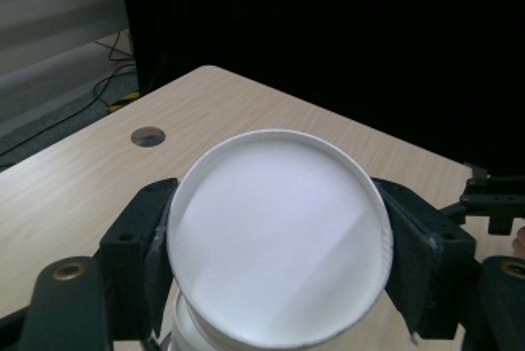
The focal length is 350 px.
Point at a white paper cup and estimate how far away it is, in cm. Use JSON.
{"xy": [279, 229], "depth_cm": 7.6}
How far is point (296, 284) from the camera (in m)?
0.072
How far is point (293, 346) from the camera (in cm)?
6.8
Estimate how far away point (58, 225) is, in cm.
37.7
